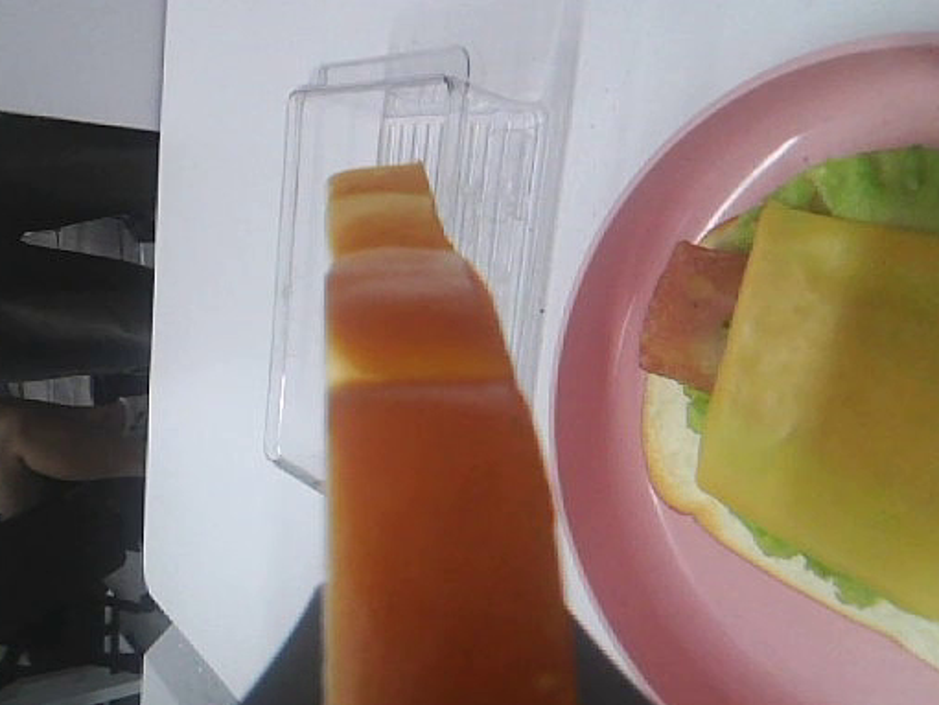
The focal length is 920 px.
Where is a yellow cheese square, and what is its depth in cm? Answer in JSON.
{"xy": [853, 439], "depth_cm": 23.5}
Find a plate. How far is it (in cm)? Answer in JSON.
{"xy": [792, 691], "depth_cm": 27.9}
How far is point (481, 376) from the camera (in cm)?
8.0
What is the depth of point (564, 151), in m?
0.36
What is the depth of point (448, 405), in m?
0.08
